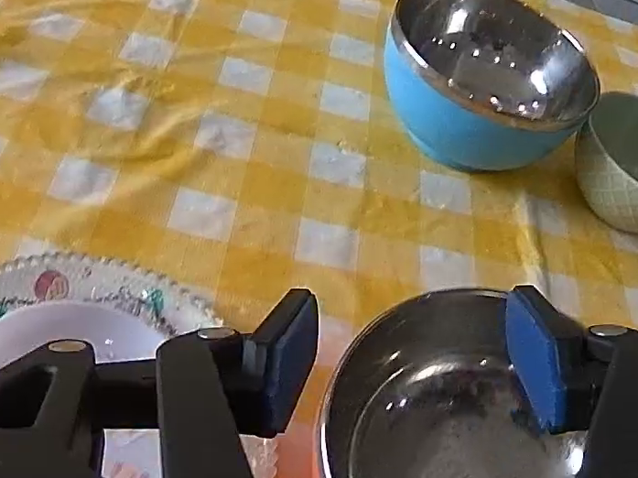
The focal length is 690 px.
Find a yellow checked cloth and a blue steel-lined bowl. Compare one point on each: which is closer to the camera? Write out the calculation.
Yellow checked cloth: at (28, 60), depth ≈ 33.8 cm
Blue steel-lined bowl: at (527, 69), depth ≈ 40.9 cm
Comparison: 33.8 < 40.9
Answer: yellow checked cloth
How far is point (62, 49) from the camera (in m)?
0.353
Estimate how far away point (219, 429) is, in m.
0.073
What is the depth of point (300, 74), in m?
0.408
